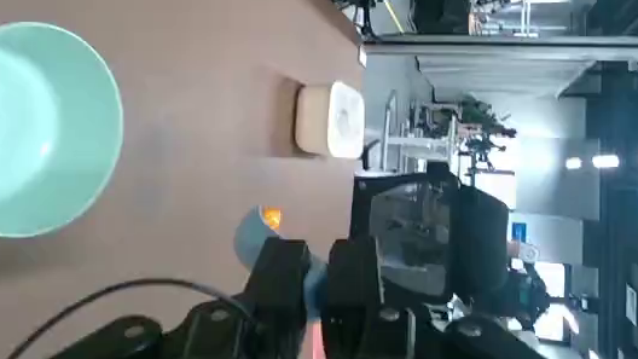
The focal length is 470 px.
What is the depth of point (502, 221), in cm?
174.7
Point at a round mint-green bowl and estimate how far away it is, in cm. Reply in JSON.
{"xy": [41, 115], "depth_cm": 30.9}
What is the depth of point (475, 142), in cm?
595.4
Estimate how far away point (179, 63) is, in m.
0.454
